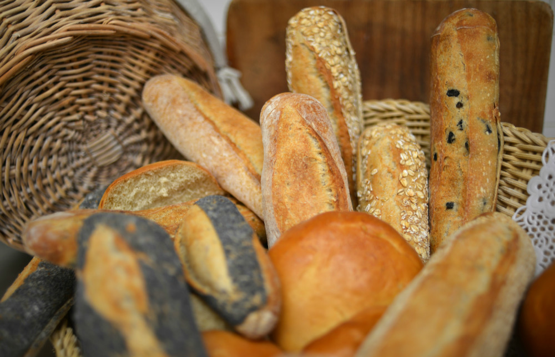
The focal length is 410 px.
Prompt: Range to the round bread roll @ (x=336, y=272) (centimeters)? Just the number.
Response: 28

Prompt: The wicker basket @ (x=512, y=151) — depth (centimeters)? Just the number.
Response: 39

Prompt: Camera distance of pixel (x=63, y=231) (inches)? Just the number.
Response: 11

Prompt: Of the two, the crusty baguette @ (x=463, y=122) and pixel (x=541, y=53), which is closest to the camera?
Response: crusty baguette @ (x=463, y=122)

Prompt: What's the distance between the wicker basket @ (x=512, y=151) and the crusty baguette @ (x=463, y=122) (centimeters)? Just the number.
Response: 5

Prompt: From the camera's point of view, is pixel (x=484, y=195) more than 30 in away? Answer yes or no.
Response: no

